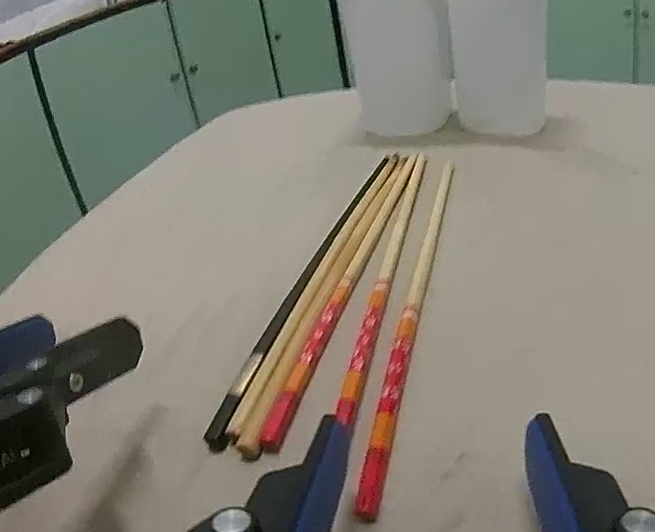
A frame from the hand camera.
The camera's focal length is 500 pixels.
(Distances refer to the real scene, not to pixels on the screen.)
The distance from pixel (208,449) to pixel (65,504) is 0.06 meters.
The vector from pixel (307,441) to pixel (159,24) has a length of 1.65 meters.
Out of pixel (159,24) and pixel (307,81), closest to the camera is pixel (159,24).
Comparing pixel (55,201) with pixel (65,504), the nearer to the camera is pixel (65,504).
Looking at pixel (141,46) and pixel (307,441), the one further back is pixel (141,46).
Looking through the camera, pixel (208,449) is about 0.16 meters away.
